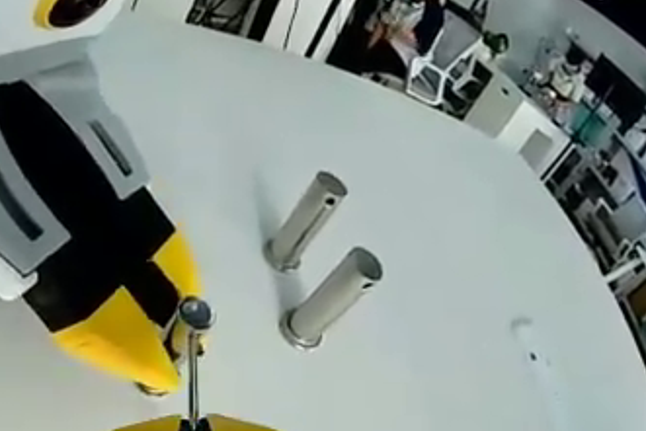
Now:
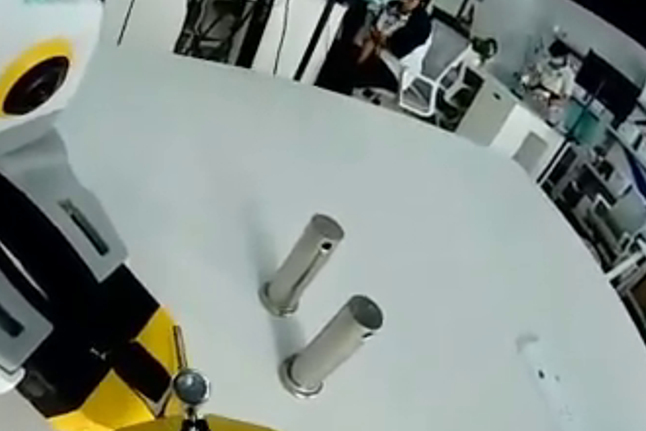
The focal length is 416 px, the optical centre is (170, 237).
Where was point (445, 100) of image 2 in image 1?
[453, 91]
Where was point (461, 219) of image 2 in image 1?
[461, 200]
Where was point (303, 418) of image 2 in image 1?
[302, 372]
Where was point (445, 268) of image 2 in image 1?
[444, 243]
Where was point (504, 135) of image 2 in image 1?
[510, 129]
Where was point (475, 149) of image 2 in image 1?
[481, 138]
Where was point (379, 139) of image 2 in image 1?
[385, 117]
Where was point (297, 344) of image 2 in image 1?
[297, 299]
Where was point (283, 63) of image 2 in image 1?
[294, 40]
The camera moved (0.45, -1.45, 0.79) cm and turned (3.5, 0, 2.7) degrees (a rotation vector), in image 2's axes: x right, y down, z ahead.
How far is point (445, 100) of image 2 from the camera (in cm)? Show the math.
Match in image 1: (453, 91)
Lens distortion: too large to triangulate
Depth ≈ 276.8 cm
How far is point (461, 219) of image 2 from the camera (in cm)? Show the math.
Match in image 1: (461, 200)
Lens distortion: too large to triangulate
Depth ≈ 40.4 cm
